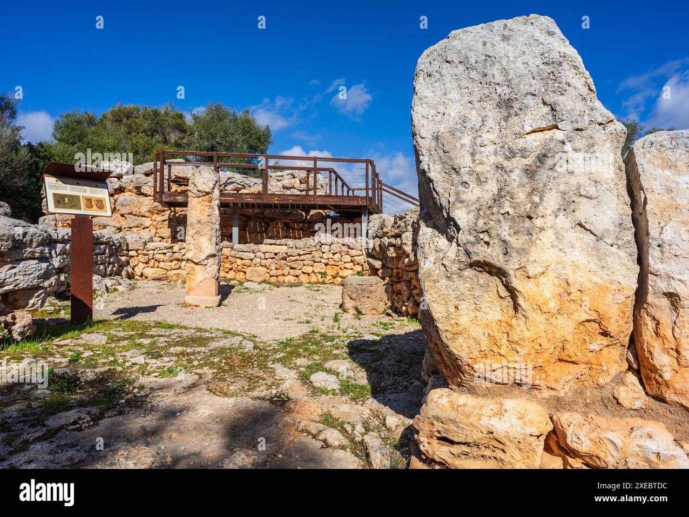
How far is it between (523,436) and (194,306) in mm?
7679

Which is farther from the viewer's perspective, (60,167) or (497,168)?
(60,167)

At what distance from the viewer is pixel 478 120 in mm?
2203

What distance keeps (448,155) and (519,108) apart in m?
0.44

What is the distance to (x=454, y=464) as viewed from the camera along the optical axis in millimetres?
2117

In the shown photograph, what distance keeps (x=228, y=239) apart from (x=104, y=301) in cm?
756

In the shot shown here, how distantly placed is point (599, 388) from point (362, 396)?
204cm

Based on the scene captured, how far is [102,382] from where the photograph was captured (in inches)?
148

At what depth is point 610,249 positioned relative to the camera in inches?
79.8

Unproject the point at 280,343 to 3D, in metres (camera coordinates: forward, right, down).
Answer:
(5.47, -0.91, 1.20)

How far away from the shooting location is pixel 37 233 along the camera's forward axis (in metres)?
4.65

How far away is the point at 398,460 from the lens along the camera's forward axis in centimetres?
244

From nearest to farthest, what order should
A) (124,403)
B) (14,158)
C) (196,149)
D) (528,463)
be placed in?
(528,463) → (124,403) → (14,158) → (196,149)

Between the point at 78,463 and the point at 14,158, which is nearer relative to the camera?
the point at 78,463

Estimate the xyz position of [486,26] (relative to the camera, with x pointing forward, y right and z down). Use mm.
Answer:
(2305, 849, -1382)

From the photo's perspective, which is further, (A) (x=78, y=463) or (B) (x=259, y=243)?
(B) (x=259, y=243)

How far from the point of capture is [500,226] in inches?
82.8

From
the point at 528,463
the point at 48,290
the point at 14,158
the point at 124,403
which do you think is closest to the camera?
the point at 528,463

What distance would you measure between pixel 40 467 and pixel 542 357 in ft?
9.79

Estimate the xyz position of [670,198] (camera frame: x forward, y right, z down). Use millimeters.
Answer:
(1959, 1653, -303)

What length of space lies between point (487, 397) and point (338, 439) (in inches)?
46.3

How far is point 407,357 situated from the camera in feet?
15.2

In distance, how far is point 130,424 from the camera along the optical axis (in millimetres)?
2933
